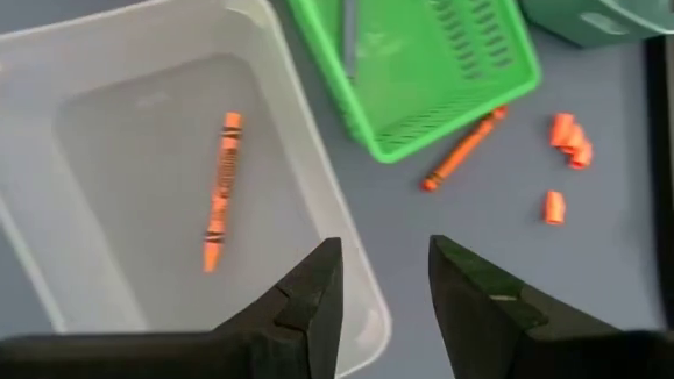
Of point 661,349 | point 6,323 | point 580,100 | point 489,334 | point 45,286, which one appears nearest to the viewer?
point 661,349

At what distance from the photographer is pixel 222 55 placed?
0.221 meters

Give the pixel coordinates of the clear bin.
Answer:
(115, 138)

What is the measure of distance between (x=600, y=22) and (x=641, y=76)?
0.105 meters

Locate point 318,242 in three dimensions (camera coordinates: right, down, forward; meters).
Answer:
(-0.011, 0.033, 0.237)

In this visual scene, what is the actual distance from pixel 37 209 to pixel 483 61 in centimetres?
25.2

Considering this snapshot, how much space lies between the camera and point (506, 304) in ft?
0.213

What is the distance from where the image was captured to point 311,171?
20.8 centimetres

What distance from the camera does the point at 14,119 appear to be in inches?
7.10

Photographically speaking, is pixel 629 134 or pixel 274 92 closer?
pixel 274 92

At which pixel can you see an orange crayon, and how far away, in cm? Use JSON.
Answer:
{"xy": [463, 150], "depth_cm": 25.9}

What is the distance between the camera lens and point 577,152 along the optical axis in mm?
281

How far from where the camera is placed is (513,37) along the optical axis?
214 millimetres

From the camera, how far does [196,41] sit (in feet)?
0.650

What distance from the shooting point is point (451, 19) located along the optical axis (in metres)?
0.240

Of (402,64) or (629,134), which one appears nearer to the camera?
(402,64)

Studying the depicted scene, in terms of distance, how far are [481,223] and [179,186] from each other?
201mm

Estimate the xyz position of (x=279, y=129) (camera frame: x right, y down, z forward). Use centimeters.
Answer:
(-3.4, -3.6, 23.1)

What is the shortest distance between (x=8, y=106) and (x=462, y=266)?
0.207 meters
